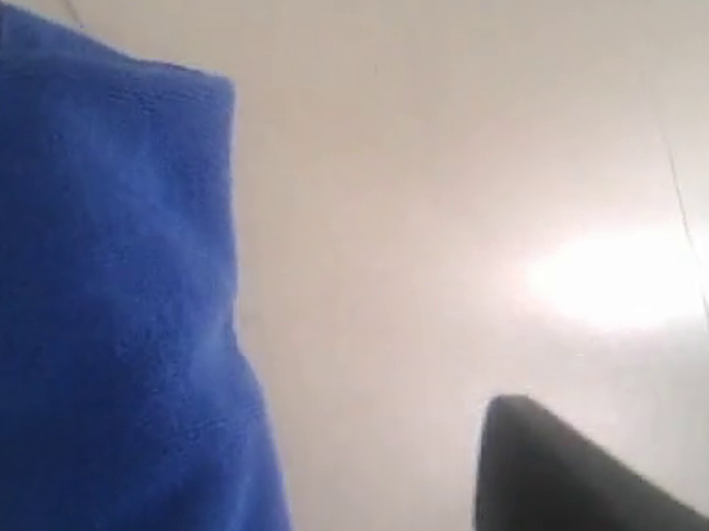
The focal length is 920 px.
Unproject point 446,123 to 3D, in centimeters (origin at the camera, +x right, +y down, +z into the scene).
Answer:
(3.3, -5.1, 33.4)

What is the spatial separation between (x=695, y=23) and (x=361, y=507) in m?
0.422

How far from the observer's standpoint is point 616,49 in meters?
0.467

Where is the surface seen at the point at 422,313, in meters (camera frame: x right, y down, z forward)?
(0.021, 0.015, 0.295)

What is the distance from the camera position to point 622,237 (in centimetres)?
41.6

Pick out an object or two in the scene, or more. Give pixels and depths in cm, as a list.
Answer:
- cloth (94, 373): 16.0 cm

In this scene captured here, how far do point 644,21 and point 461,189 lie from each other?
9.03 inches

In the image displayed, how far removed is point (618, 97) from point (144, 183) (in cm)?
32.8

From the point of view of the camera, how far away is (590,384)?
1.191ft

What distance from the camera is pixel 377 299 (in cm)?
28.0

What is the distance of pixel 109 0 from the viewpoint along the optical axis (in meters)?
0.228

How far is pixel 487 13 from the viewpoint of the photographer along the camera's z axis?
1.240ft

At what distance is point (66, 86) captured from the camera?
0.163 metres

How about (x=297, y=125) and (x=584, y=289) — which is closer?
(x=297, y=125)

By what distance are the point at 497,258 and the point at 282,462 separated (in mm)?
134

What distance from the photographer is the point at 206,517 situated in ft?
0.559

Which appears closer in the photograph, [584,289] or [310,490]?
[310,490]

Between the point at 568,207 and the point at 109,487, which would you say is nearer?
the point at 109,487
